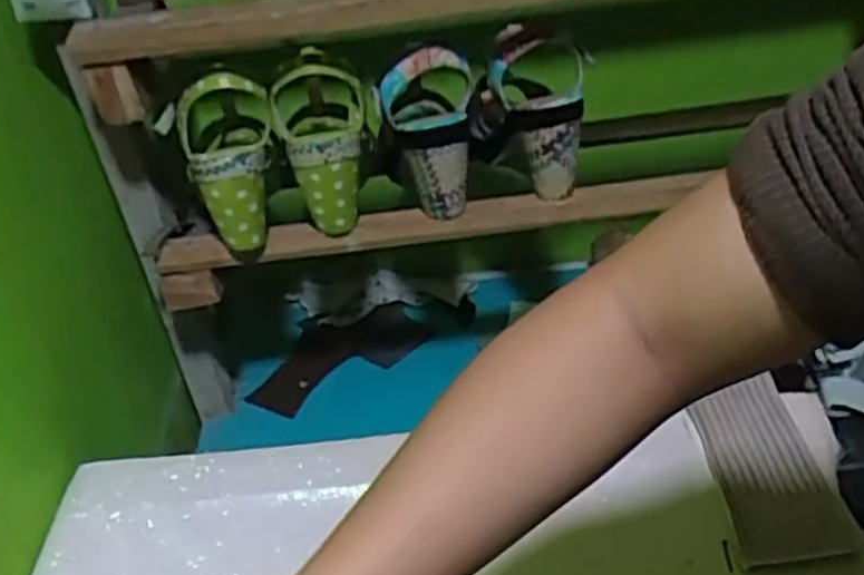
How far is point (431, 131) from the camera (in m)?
0.699
